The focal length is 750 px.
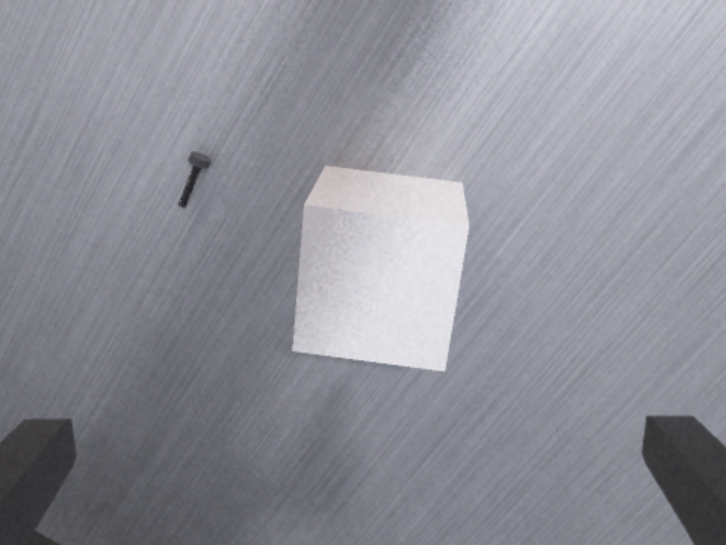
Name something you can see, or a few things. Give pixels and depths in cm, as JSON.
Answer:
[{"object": "cube", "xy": [380, 267], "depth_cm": 28.3}, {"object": "bolt", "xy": [194, 173], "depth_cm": 33.3}]

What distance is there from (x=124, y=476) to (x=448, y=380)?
0.602 ft

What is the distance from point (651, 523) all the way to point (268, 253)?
24.1 centimetres

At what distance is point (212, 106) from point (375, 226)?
0.103 m

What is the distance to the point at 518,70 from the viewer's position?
1.023 ft

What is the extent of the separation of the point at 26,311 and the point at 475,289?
0.726 ft

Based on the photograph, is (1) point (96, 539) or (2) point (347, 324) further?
(1) point (96, 539)

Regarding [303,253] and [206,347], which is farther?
[206,347]

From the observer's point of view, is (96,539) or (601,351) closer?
(601,351)

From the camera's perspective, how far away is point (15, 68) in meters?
0.329

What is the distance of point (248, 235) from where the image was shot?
0.349 metres

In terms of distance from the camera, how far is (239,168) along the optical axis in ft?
1.106

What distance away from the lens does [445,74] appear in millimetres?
315

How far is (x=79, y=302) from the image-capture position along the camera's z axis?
36.9cm

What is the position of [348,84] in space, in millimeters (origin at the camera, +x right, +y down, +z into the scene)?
(-6, -80, 319)

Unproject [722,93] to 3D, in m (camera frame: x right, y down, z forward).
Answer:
(0.148, -0.074, 0.309)

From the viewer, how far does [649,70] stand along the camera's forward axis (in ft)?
1.009

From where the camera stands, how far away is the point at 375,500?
0.398 metres
